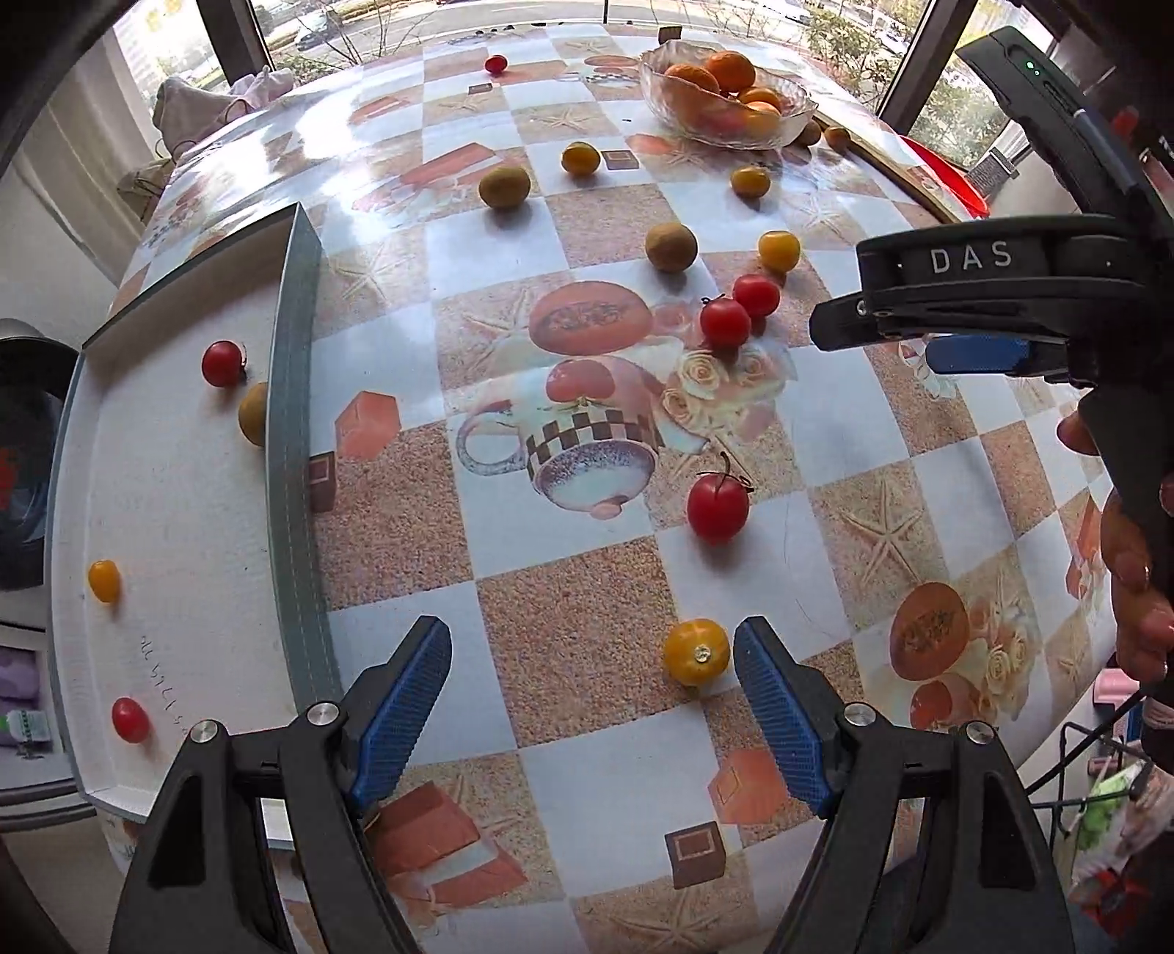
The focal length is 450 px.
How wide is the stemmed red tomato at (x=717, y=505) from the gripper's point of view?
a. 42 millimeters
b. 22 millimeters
b
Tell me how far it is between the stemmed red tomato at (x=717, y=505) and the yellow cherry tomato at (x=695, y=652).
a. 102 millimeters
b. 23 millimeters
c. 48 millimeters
c
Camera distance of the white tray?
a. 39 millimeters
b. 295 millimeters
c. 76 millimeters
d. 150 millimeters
d
